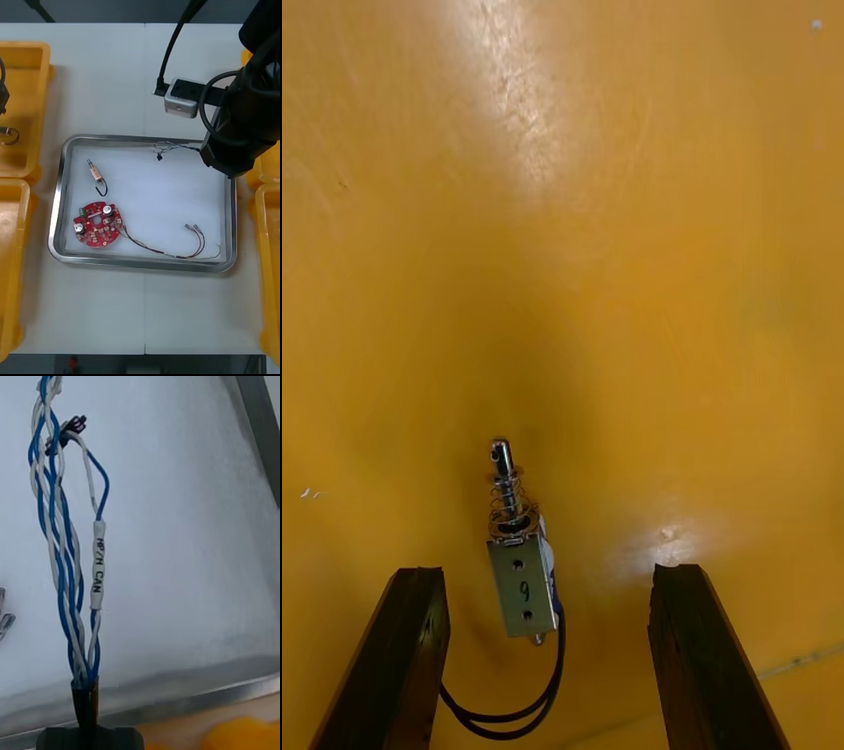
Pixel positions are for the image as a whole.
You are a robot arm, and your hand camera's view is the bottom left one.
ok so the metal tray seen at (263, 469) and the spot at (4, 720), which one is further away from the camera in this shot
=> The spot at (4, 720)
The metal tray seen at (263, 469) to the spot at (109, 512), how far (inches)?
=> 3.4 in
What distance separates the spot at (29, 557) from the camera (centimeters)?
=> 26.3 cm
